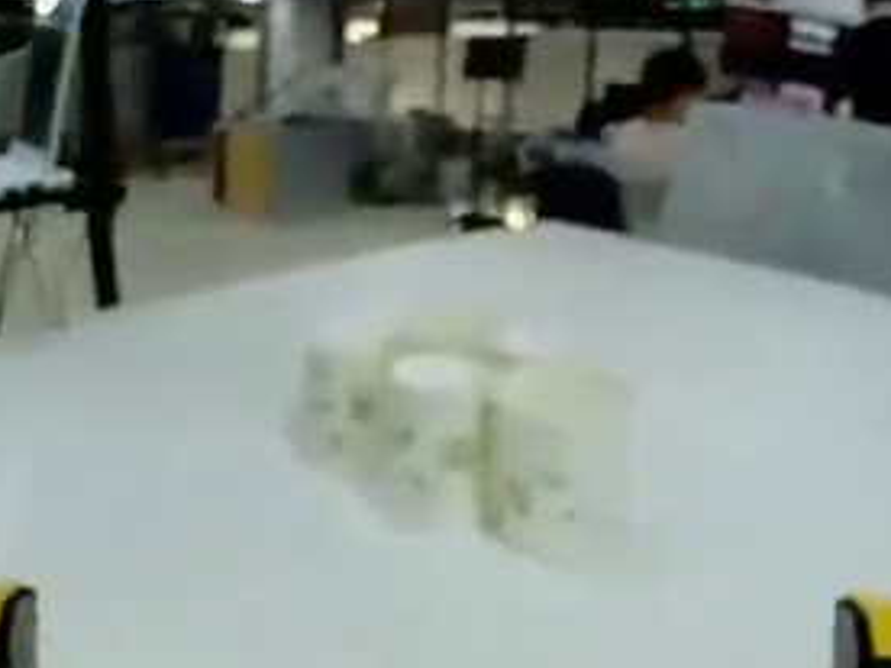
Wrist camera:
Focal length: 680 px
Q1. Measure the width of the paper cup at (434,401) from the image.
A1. 5.5 cm wide.

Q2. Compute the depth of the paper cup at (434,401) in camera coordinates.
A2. Depth: 33.6 cm.

